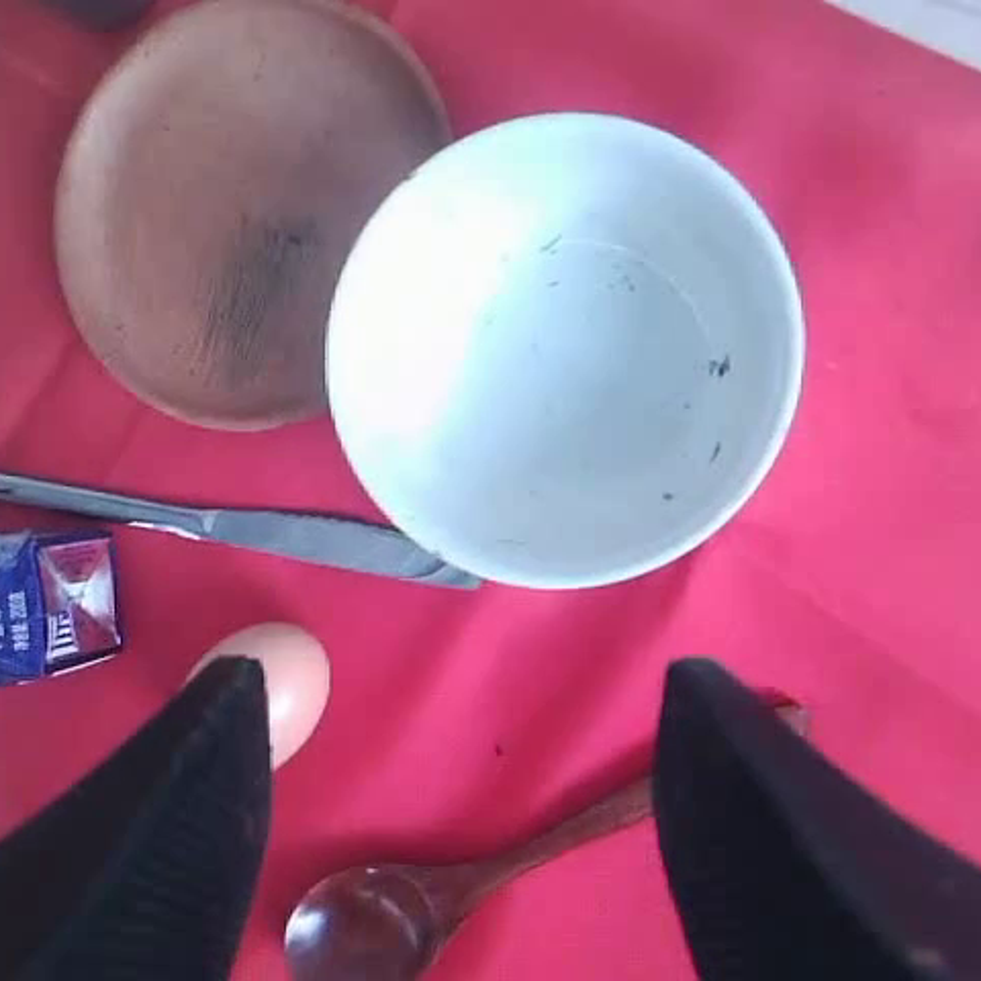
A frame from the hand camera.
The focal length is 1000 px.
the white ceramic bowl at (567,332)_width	12.6 cm.
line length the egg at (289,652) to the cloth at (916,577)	18.6 cm.
